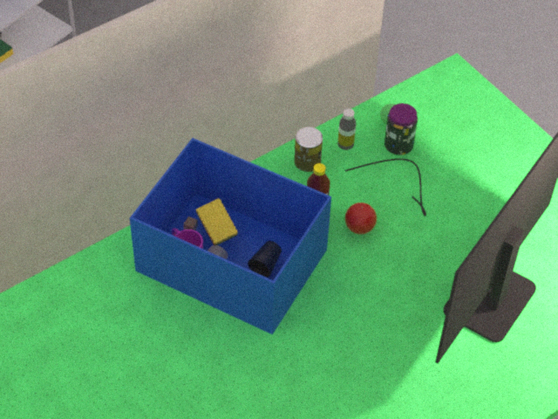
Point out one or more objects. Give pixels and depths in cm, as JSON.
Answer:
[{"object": "can", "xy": [308, 148], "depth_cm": 339.5}, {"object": "sponge", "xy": [216, 222], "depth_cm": 324.2}]

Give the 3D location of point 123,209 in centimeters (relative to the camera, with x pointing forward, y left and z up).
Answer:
(390.8, 48.0, -0.1)

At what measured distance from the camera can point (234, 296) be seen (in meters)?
3.104

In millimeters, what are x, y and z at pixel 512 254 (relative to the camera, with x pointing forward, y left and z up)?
(3014, -554, -107)

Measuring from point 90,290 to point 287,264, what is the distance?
543 mm

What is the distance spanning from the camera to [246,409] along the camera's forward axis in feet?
9.882

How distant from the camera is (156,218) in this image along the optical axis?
3.230 metres

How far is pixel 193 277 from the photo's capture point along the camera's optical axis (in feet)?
10.280

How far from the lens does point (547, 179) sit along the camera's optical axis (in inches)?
122.14

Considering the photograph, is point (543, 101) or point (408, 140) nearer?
point (408, 140)

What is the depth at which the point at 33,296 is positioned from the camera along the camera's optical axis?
10.501ft

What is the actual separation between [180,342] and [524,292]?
2.896ft

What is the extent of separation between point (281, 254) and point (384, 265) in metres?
0.271

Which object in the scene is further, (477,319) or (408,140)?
(408,140)

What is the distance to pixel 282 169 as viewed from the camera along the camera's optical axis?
137.00 inches

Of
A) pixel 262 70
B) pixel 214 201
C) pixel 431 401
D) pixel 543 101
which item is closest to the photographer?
pixel 431 401

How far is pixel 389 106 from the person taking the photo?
11.652ft

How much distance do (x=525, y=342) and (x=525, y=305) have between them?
0.351 ft
